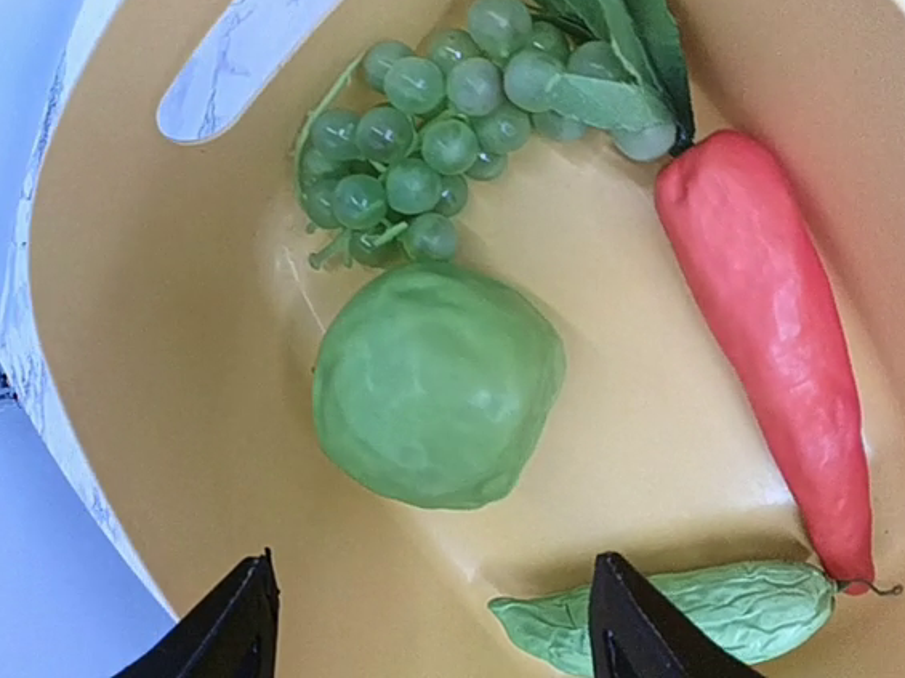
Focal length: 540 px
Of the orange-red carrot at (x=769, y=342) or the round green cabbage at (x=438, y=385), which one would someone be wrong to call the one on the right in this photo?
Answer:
The round green cabbage
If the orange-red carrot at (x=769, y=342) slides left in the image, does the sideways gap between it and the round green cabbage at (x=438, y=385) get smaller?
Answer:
Yes
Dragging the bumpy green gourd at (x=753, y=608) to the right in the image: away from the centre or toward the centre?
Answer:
Away from the centre
